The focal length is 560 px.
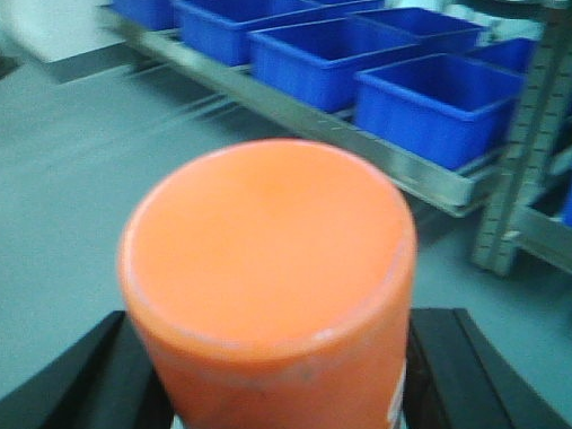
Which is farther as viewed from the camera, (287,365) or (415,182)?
(415,182)

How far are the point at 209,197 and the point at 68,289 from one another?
1.60m

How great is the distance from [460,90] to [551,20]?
48.1 cm

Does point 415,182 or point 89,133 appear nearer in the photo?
point 415,182

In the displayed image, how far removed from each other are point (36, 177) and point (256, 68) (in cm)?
88.9

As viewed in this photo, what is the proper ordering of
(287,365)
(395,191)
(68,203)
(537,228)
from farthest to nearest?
(68,203)
(537,228)
(395,191)
(287,365)

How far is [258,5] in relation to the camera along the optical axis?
224.0 cm

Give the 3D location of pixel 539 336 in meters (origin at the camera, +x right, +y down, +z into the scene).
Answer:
(0.643, 0.309, 1.457)

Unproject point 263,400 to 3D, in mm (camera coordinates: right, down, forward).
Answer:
(-3, 26, 81)

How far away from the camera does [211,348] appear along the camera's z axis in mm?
78

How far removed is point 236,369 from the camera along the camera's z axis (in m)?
0.08

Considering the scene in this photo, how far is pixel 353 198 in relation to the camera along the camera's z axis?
96 millimetres

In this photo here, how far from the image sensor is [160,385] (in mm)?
103

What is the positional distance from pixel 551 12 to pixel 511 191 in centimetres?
43.5

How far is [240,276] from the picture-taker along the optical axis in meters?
0.09

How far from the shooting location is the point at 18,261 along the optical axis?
1.66 m

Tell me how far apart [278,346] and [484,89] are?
168.9 centimetres

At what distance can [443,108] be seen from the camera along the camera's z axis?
132.8 cm

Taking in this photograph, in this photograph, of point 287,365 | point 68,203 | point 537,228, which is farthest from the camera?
point 68,203

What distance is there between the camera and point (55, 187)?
77.06 inches

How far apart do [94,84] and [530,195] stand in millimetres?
2046

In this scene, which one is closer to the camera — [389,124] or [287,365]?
[287,365]

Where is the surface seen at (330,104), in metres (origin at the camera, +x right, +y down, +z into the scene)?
(0.130, -0.326, 1.644)
